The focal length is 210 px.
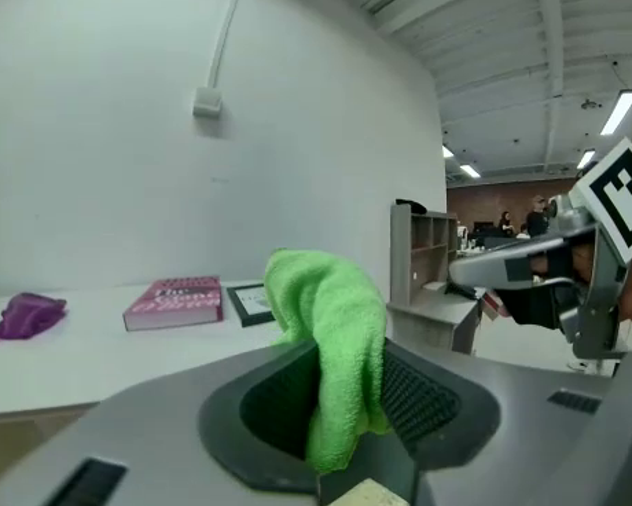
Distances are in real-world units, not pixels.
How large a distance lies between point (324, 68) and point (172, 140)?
0.780 meters

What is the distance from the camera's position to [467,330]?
1361 mm

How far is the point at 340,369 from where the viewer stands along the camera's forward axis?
0.318 ft

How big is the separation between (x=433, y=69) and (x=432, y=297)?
2231mm

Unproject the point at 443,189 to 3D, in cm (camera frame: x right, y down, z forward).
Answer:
(115.5, -58.2, 162.2)

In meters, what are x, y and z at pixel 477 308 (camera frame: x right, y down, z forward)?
(1.193, 0.442, 1.260)

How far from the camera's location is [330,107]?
840 millimetres

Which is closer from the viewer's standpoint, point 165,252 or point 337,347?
point 337,347

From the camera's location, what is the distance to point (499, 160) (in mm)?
3412

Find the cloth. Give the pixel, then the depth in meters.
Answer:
[338, 337], 0.102 meters

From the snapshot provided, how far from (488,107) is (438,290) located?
2678mm

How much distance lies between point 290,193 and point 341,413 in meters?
0.765

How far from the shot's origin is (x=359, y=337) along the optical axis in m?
0.098

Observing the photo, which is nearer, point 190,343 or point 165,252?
point 190,343

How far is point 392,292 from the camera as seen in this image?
120.3 centimetres

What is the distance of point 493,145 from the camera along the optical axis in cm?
279.8

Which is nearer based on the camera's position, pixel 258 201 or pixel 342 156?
pixel 258 201

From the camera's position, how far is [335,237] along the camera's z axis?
934mm
